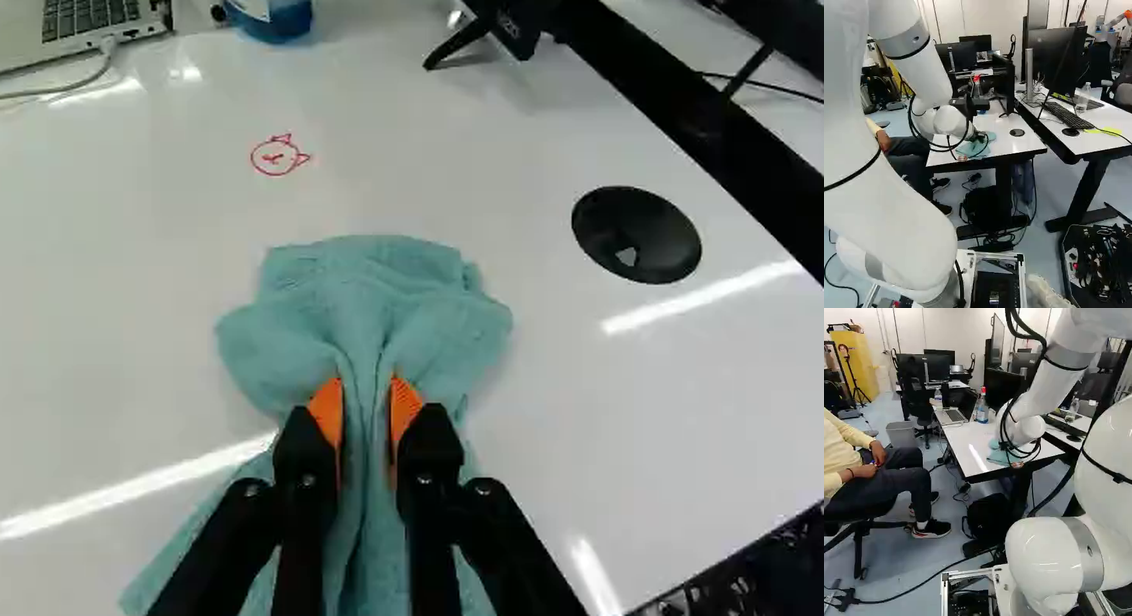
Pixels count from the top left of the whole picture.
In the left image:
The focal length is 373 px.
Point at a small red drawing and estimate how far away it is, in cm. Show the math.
Position in the image: (277, 157)
Opposite edges: (255, 169), (295, 144)
Span in the image = √((295 - 255)² + (169 - 144)²) = 47 px
True span ≈ 4.1 cm
Distance = focal length · true span / span in the image = 373 · 4.1 / 47 = 32.5 cm
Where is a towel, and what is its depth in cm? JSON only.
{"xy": [363, 307], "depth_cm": 21.6}
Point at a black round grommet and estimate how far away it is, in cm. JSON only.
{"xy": [638, 234], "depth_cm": 26.6}
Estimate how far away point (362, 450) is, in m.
0.168
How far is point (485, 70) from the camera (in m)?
0.361
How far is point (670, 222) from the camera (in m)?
0.270
